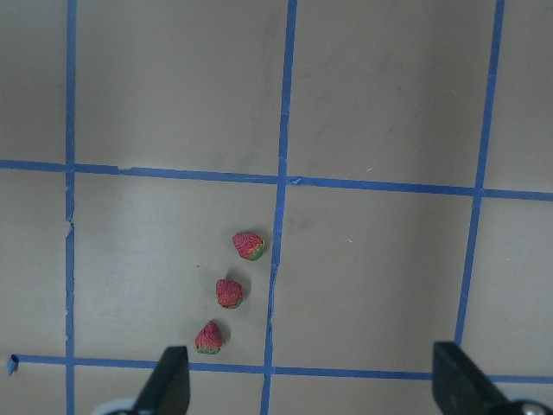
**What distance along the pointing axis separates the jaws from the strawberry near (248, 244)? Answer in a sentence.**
The approach-axis offset between the TCP and the strawberry near (248, 244) is 292 mm.

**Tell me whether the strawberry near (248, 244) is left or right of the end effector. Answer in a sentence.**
To line up with the strawberry near (248, 244), the gripper must shift left.

